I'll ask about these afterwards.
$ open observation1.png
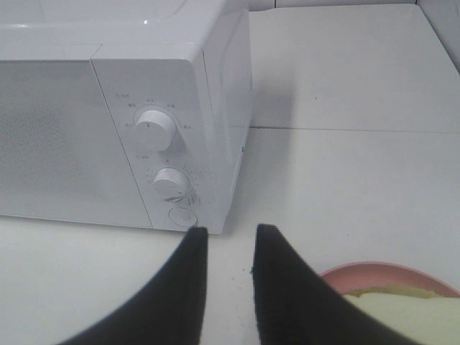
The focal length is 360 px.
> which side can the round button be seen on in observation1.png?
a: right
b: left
b
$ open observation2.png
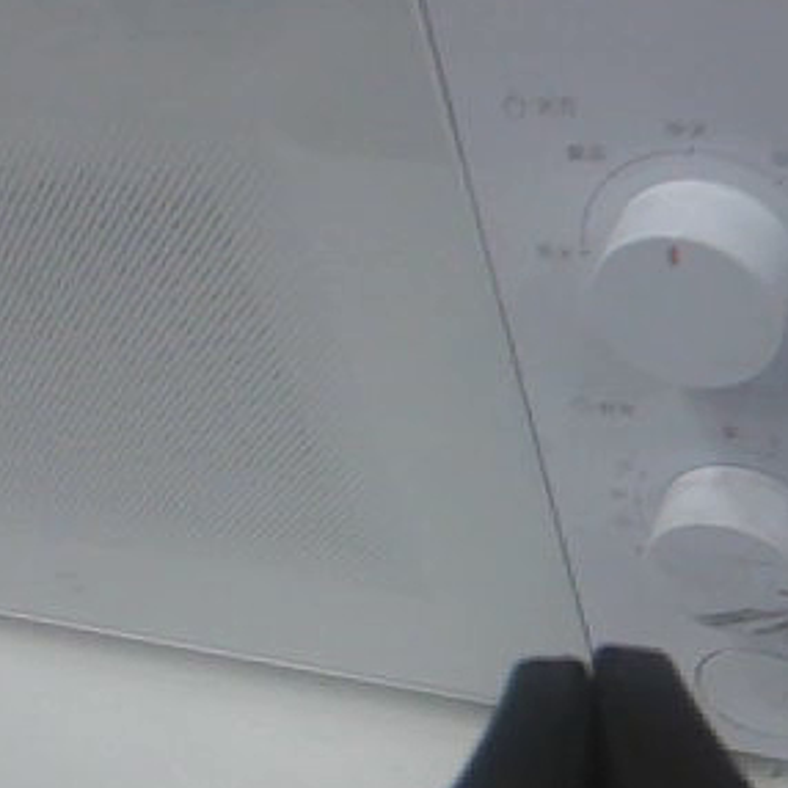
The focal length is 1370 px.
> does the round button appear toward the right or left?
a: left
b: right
b
